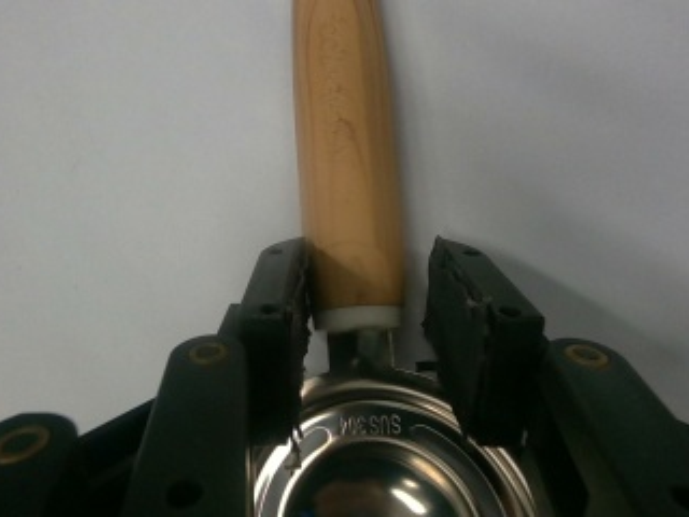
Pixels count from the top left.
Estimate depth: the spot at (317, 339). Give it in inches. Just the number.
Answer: 3.9
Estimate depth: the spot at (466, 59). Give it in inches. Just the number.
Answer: 4.7
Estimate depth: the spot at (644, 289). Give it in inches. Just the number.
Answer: 4.1
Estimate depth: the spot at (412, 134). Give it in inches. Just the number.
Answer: 4.7
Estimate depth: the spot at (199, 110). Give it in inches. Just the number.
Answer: 5.4
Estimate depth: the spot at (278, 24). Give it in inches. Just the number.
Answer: 5.3
